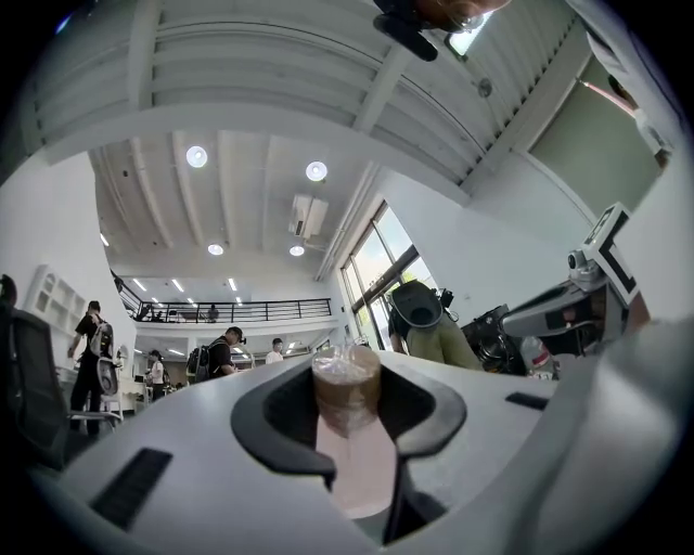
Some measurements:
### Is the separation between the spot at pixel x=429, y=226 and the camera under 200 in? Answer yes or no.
Yes

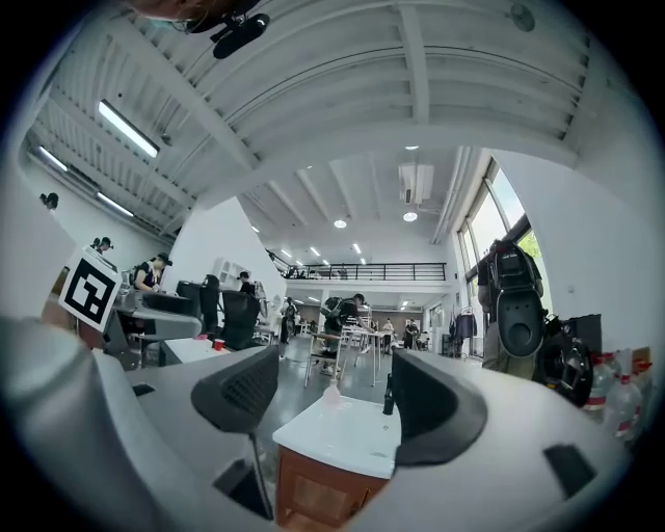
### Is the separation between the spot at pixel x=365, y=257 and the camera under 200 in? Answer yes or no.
No

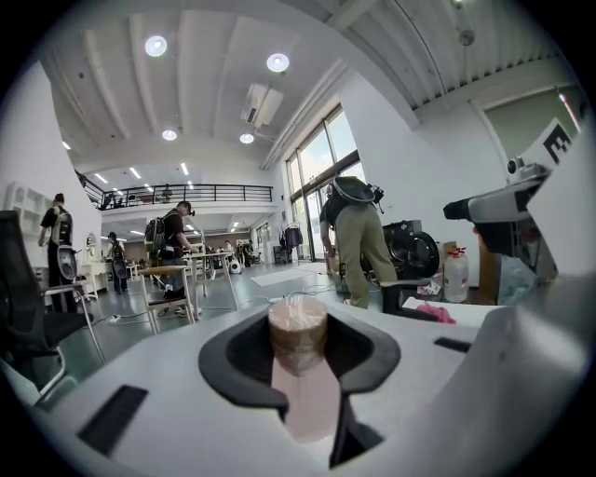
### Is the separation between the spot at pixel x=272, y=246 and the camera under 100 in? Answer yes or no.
No

